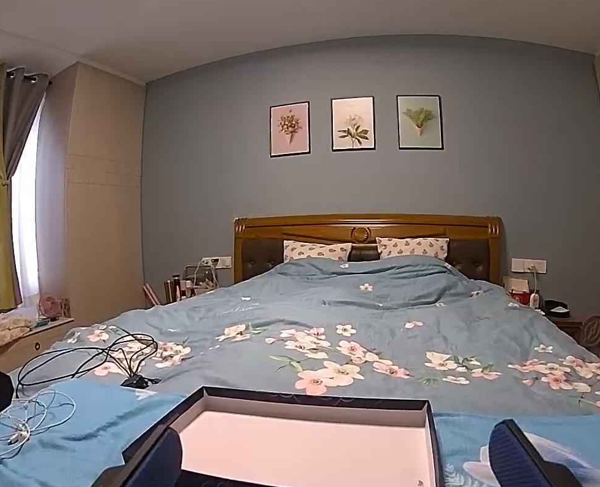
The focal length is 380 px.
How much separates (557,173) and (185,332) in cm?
242.9

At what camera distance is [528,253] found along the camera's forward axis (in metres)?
2.184

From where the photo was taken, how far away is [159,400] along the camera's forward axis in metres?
0.479

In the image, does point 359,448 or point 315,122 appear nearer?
point 359,448

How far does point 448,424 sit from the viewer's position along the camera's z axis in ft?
1.258

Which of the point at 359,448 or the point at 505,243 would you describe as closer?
the point at 359,448

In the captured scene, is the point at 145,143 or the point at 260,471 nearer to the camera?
the point at 260,471

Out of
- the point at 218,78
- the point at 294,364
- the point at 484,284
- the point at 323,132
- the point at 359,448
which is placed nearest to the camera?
the point at 359,448

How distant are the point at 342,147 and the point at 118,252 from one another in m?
1.895

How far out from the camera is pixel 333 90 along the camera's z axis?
2.564 m

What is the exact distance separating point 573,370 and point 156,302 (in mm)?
2940

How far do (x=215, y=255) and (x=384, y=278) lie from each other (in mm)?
1407

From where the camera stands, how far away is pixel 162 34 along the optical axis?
89.20 inches

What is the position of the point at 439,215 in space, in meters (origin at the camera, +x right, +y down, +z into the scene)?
(0.884, -0.204, 2.314)

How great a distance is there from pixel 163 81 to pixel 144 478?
3.524 meters

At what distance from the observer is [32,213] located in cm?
237.8

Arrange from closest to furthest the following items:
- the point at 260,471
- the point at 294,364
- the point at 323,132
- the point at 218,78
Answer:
the point at 260,471 → the point at 294,364 → the point at 323,132 → the point at 218,78

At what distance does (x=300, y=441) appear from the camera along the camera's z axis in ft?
1.231

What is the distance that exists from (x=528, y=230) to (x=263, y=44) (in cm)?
233.5

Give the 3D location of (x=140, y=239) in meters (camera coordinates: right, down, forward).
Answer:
(-1.375, -0.084, 3.080)

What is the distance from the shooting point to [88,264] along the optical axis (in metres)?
2.509

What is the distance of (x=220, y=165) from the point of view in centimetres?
284.2

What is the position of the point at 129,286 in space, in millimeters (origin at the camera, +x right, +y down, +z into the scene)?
(-1430, 297, 2918)
